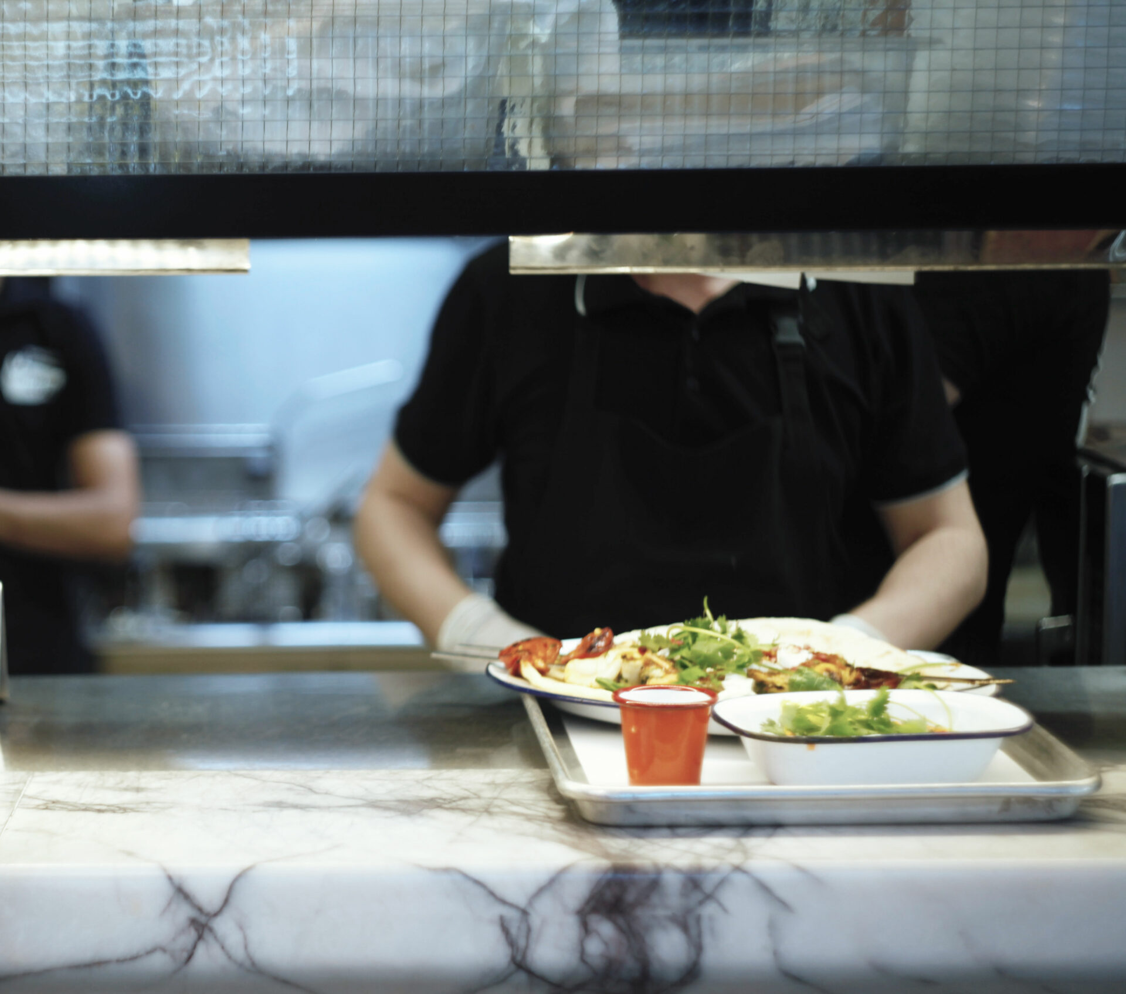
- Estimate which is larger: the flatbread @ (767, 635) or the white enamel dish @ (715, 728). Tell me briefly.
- The white enamel dish, by longest dimension.
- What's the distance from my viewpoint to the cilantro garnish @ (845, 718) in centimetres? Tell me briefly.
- Around 93.1 cm.
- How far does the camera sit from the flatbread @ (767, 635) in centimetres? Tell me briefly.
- I'd estimate 115.6 cm.
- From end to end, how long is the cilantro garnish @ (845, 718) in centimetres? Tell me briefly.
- 10.2 cm, roughly.
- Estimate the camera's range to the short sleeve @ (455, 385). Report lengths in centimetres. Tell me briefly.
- Somewhere near 152.0 cm.
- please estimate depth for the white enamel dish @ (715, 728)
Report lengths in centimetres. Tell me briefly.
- The camera is 102.3 cm from the white enamel dish @ (715, 728).
